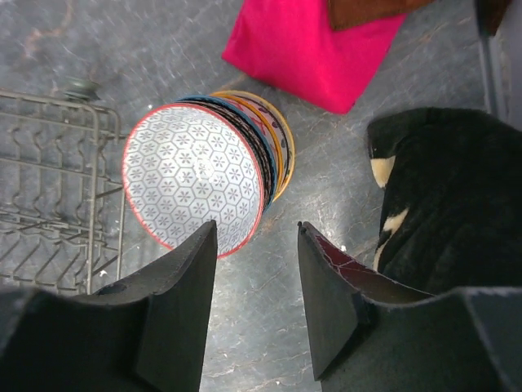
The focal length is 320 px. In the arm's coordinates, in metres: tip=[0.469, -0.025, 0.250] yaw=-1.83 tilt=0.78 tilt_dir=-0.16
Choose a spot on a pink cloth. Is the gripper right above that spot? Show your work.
Pink cloth: pixel (283, 42)
Spot straight below the gripper: (267, 209)
Error right in the picture ≈ 0.008 m
Error up in the picture ≈ 0.154 m
Picture right, in the arm's axes = (cos(yaw), sin(yaw)) = (cos(-1.83), sin(-1.83)) = (-0.256, -0.967)
Picture up, in the arm's axes = (-sin(yaw), cos(yaw)) = (0.967, -0.256)
Move = error right × picture right + error up × picture up = 0.008 × (-0.256, -0.967) + 0.154 × (0.967, -0.256) = (0.147, -0.047) m
Goal = tip + move = (0.469, -0.025) + (0.147, -0.047) = (0.616, -0.072) m
Distance to move = √(0.147² + (-0.047)²) = 0.154 m
Lined up (within 0.02 m)? 0.154 ≥ 0.02, so no
